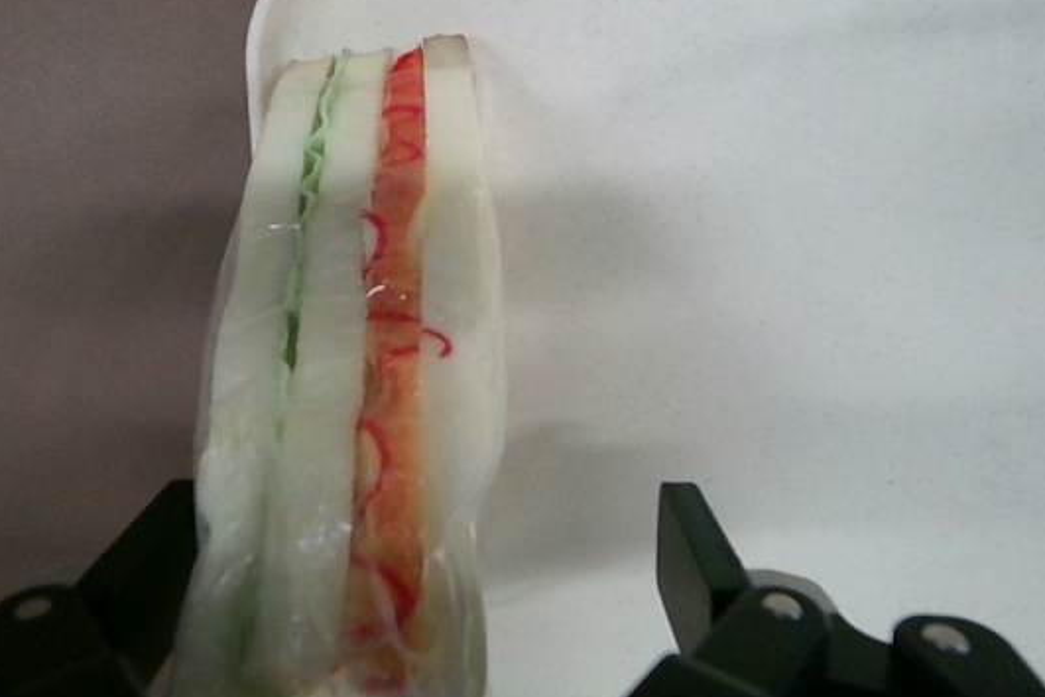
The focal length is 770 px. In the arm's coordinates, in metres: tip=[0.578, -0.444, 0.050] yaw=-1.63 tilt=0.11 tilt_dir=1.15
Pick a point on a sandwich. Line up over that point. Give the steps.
Sandwich: pixel (355, 394)
Spot straight below the gripper: (440, 493)
Gap right in the picture ≈ -0.009 m
Gap up in the picture ≈ 0.031 m
Picture right, in the arm's axes = (cos(yaw), sin(yaw)) = (cos(-1.63), sin(-1.63)) = (-0.059, -0.998)
Picture up, in the arm's axes = (-sin(yaw), cos(yaw)) = (0.998, -0.059)
Move = gap right × picture right + gap up × picture up = -0.009 × (-0.059, -0.998) + 0.031 × (0.998, -0.059) = (0.031, 0.007) m
Goal = tip + move = (0.578, -0.444) + (0.031, 0.007) = (0.609, -0.437) m
Distance to move = √(0.031² + 0.007²) = 0.032 m
Lined up to begin with (within 0.02 m)? 0.032 ≥ 0.02, so no
